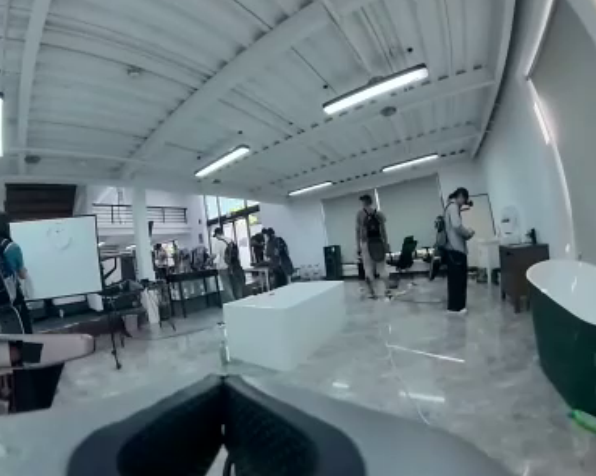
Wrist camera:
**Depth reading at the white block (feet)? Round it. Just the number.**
6

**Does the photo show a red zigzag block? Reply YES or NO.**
NO

